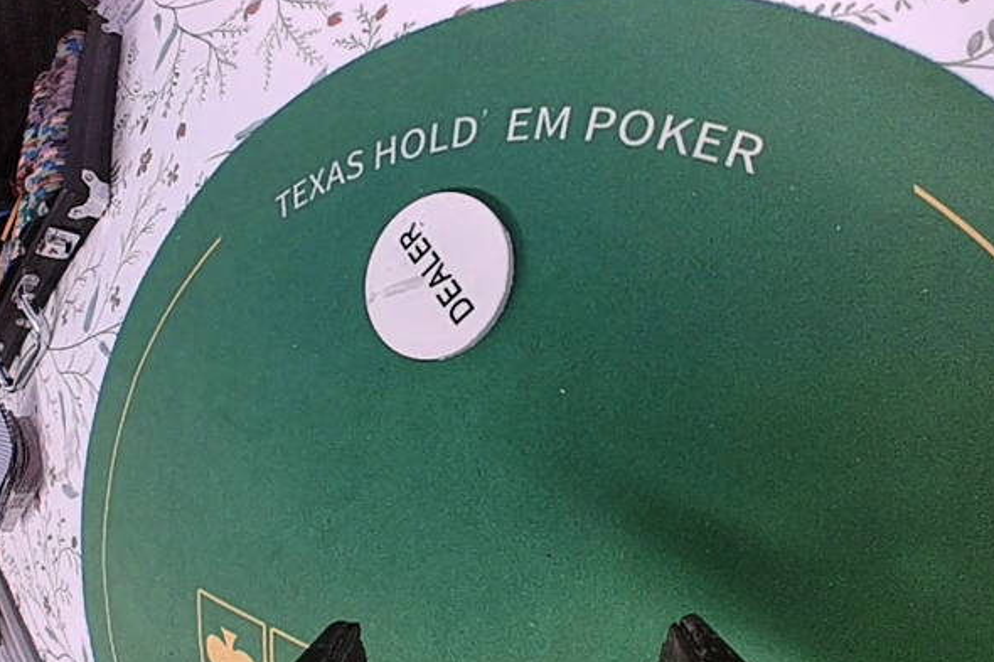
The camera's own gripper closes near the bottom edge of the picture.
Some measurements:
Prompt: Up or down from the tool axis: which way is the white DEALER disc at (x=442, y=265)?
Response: Up

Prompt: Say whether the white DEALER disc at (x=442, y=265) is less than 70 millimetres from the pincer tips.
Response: No

